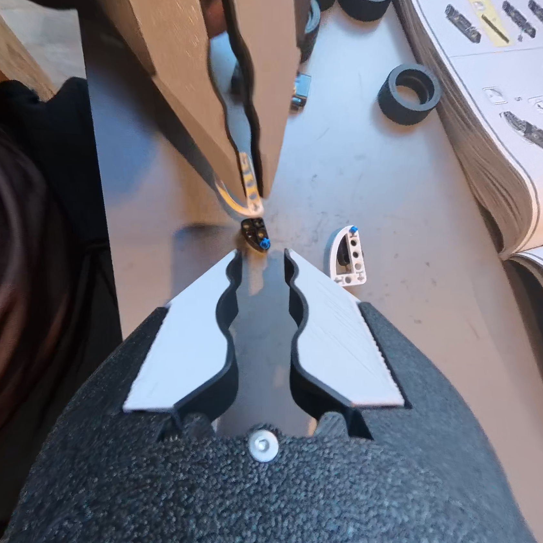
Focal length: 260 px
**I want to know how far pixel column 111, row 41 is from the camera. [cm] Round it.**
19 cm

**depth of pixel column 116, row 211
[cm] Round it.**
17 cm

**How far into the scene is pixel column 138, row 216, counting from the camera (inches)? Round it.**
7 in

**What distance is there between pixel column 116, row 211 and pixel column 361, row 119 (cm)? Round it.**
19 cm

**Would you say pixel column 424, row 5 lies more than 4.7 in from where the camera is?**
yes

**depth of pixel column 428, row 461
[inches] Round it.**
2 in

